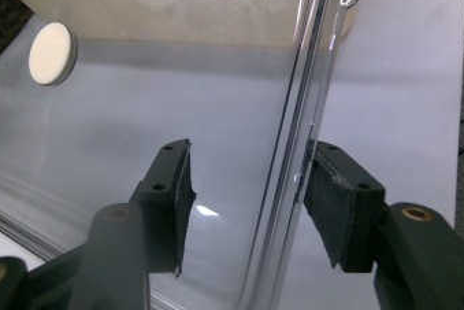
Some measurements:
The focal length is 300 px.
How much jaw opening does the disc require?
4.1 cm

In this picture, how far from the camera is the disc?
26.0 cm

